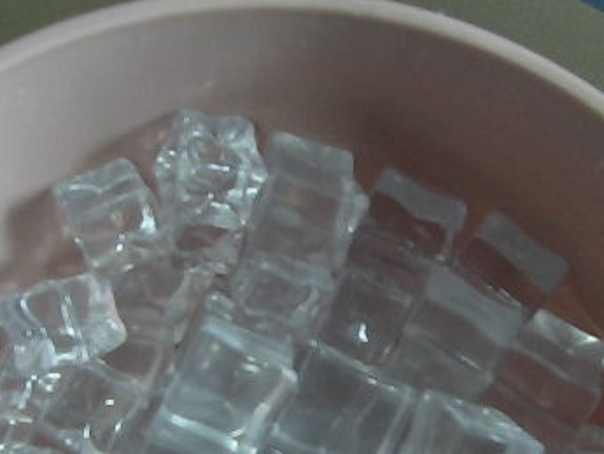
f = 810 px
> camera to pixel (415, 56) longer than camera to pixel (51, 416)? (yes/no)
No.
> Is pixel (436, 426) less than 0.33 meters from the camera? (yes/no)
Yes.
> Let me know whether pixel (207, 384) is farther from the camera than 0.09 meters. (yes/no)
Yes.
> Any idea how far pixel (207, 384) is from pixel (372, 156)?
approx 0.064 meters
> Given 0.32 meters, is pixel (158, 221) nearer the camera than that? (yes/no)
Yes.
